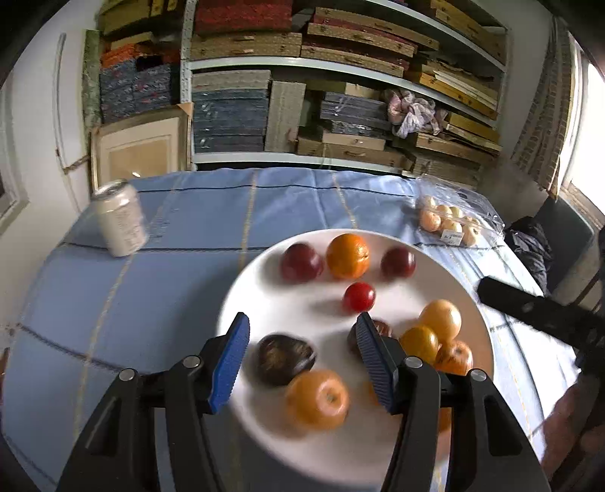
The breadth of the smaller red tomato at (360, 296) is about 3 cm.
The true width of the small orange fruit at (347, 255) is 4 cm.
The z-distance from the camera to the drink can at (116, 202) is 20 cm.
